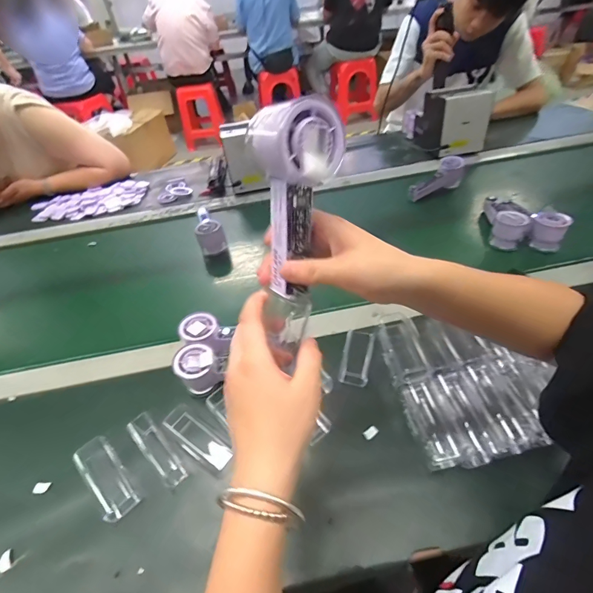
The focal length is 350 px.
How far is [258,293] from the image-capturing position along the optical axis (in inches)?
11.98

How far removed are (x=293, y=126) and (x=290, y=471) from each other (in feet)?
0.773

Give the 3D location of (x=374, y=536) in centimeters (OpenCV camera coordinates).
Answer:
(9.3, 28.5, 41.6)

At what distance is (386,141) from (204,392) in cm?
103.2

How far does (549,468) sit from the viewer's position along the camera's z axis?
0.407 metres

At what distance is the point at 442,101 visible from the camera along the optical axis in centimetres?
88.8

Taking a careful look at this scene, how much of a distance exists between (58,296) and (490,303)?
0.874 metres

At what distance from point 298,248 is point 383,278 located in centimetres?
7.3

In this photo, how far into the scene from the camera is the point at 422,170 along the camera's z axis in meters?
0.928

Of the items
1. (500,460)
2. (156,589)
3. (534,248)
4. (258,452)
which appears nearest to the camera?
(258,452)

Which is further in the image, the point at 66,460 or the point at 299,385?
the point at 66,460

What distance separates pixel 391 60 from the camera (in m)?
1.139

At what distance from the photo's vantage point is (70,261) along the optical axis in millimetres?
826

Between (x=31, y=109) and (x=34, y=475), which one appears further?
(x=31, y=109)

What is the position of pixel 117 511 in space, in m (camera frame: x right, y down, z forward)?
(-0.211, 0.254, 0.413)

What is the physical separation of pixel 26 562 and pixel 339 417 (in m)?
0.395

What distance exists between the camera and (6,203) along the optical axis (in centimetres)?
98.1

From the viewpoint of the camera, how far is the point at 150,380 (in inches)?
20.72

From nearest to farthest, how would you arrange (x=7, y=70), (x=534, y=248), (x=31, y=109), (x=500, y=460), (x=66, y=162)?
(x=500, y=460) < (x=534, y=248) < (x=31, y=109) < (x=66, y=162) < (x=7, y=70)

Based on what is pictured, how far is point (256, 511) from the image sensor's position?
0.227 m

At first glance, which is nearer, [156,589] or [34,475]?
[156,589]

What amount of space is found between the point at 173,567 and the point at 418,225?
0.764 meters

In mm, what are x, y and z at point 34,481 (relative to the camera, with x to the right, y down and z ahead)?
(-336, 238, 449)
